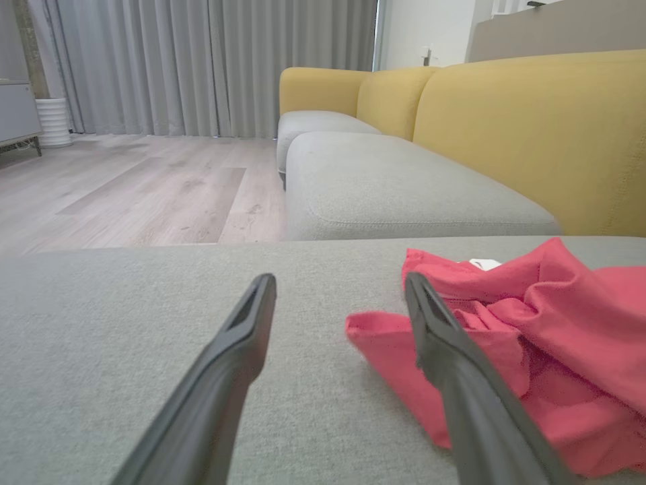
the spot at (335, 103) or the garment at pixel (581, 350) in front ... the garment at pixel (581, 350)
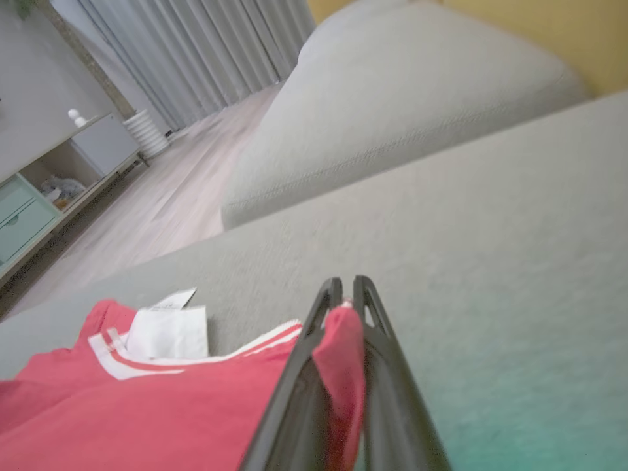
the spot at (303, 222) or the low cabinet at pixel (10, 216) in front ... the spot at (303, 222)
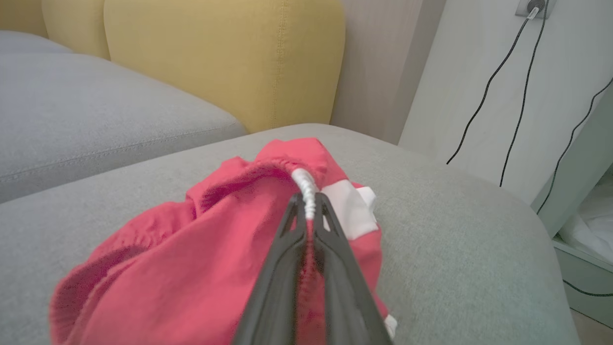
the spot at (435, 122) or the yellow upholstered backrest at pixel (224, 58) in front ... the yellow upholstered backrest at pixel (224, 58)
